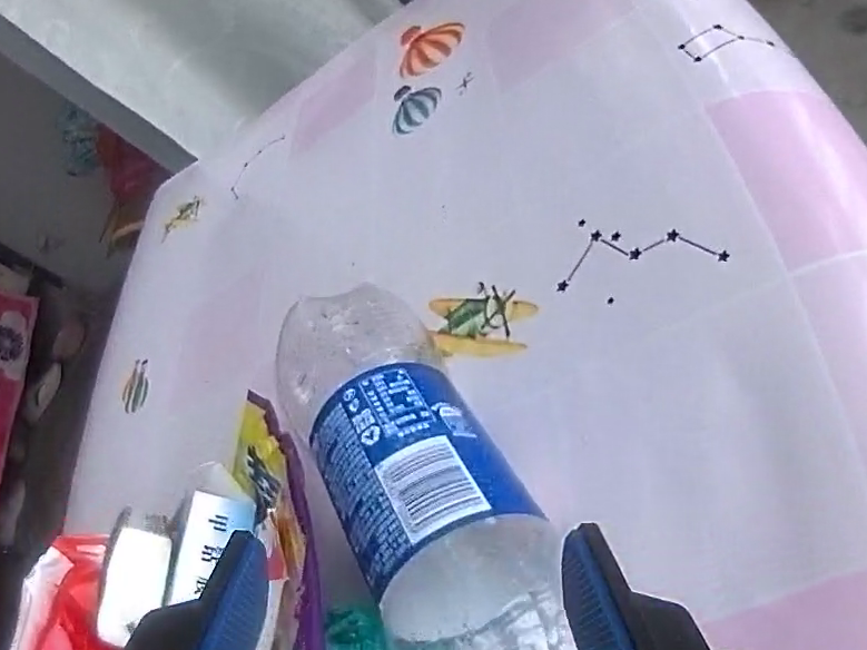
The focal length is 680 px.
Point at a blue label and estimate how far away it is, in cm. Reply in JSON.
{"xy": [409, 464], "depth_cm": 19.1}
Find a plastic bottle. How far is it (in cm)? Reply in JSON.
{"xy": [457, 554], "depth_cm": 16.9}
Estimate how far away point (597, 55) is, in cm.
31.6
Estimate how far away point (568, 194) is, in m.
0.29
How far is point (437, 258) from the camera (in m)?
0.33
